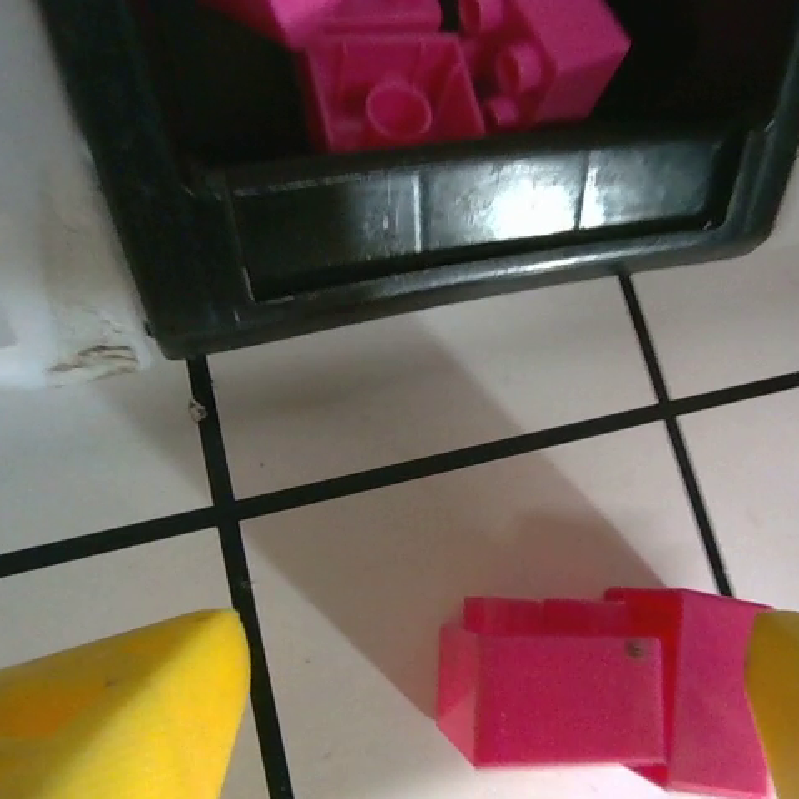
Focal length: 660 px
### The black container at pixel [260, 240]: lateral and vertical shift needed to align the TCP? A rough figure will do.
Translate 4 centimetres to the left and 5 centimetres up.

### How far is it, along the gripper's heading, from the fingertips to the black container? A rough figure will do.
3 centimetres or so.

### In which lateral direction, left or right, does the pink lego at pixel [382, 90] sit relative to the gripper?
Left, that's it.

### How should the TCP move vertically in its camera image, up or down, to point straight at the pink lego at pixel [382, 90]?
Go up.

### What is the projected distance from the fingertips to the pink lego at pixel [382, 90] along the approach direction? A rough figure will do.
It's 7 centimetres.

